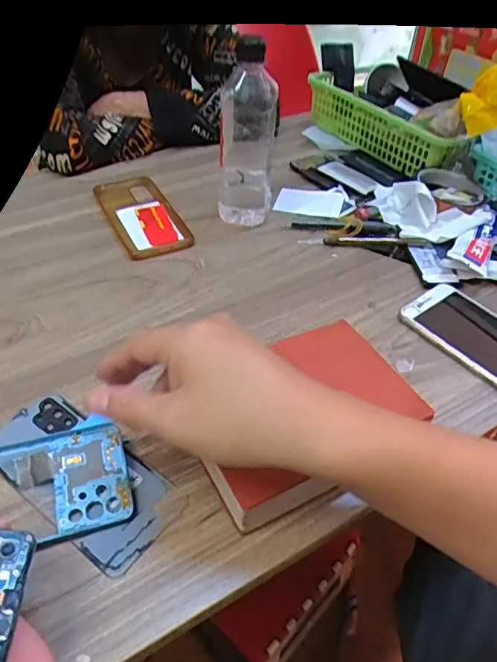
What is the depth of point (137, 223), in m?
0.620
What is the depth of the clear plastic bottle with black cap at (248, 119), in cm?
57.9
